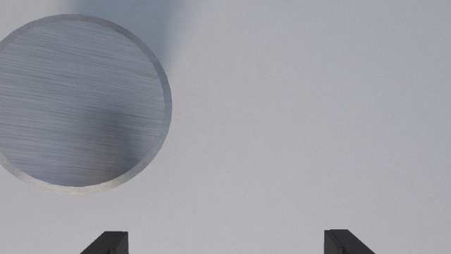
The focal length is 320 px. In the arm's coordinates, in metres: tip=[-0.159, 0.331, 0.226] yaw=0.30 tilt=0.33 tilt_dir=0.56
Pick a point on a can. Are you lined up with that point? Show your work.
Can: pixel (79, 104)
Where the gripper would land: (170, 183)
Offset right in the picture ≈ -0.051 m
Offset up in the picture ≈ 0.054 m
Picture right, in the arm's axes = (cos(yaw), sin(yaw)) = (cos(0.30), sin(0.30)) = (0.955, 0.296)
Picture up, in the arm's axes = (-sin(yaw), cos(yaw)) = (-0.296, 0.955)
Move = offset right × picture right + offset up × picture up = -0.051 × (0.955, 0.296) + 0.054 × (-0.296, 0.955) = (-0.065, 0.036) m
Target = tip + move = (-0.159, 0.331) + (-0.065, 0.036) = (-0.224, 0.367) m
Length of the move = √((-0.065)² + 0.036²) = 0.074 m
Lined up (within 0.02 m)? 0.074 ≥ 0.02, so no
